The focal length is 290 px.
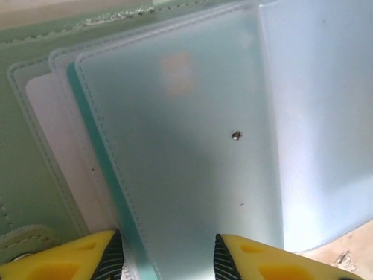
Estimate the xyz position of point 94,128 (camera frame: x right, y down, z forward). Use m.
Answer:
(-0.025, -0.003, 0.079)

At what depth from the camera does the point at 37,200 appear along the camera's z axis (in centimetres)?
8.0

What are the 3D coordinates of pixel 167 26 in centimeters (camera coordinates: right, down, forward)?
(-0.5, -3.0, 7.8)

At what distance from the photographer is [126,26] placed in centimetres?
7.8

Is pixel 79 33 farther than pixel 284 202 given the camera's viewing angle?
No

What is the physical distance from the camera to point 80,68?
7.3 cm

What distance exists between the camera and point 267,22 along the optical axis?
8.7 centimetres

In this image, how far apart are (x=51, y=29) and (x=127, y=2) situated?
0.022m

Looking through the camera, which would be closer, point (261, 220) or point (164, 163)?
point (164, 163)

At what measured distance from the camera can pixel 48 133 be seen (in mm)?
76

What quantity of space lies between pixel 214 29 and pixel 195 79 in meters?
0.015

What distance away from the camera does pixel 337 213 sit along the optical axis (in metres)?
0.124

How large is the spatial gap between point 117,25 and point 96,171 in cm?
4.1

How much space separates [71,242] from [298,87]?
0.085 meters

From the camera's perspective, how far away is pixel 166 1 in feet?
0.274

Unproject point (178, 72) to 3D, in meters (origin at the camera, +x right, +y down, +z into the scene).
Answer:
(-0.002, -0.019, 0.082)

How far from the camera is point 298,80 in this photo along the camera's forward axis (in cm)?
9.7

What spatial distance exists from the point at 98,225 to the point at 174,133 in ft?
0.120

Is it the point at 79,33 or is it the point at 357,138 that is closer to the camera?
the point at 79,33

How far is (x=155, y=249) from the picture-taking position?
0.096 meters

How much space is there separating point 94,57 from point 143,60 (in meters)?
0.013
